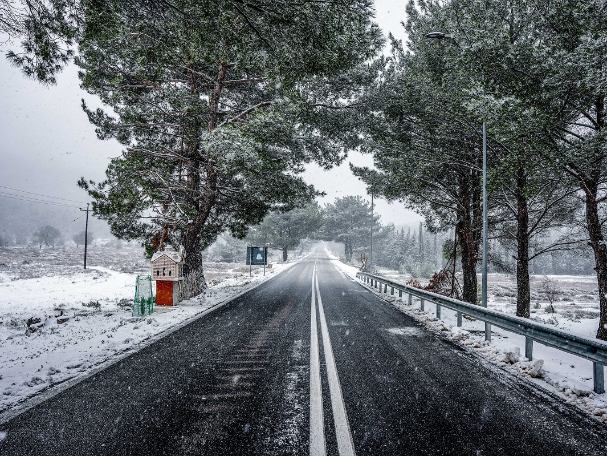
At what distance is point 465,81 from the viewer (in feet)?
27.1

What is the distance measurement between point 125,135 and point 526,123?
1365 centimetres

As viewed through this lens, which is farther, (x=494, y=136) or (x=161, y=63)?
(x=494, y=136)

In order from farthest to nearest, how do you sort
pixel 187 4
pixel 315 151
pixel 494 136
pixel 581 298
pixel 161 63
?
pixel 581 298 → pixel 315 151 → pixel 494 136 → pixel 161 63 → pixel 187 4

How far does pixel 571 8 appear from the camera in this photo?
21.2 feet

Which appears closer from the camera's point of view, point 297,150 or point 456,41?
point 456,41

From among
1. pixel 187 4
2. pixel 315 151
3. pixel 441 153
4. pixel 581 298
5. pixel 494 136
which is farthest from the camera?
pixel 581 298

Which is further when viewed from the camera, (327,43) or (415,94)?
(415,94)

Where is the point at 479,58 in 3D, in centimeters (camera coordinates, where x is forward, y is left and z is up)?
(764, -481, 463)

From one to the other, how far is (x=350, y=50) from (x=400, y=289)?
9022mm

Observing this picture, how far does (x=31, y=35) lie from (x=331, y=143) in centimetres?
938

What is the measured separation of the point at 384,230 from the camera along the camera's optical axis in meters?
68.8

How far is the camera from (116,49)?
9387 millimetres

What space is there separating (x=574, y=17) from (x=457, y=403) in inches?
353

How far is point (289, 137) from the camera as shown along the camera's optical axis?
10.5 m

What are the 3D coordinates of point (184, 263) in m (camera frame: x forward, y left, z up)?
(11.03, 4.43, -1.32)

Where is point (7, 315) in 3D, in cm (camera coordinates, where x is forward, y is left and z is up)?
(1059, 1028, -306)

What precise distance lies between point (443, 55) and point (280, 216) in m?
32.9

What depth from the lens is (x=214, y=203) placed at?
42.9ft

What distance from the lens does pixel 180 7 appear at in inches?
204

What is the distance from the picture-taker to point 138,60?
8.15 m

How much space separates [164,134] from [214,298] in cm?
738

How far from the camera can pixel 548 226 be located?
1157cm
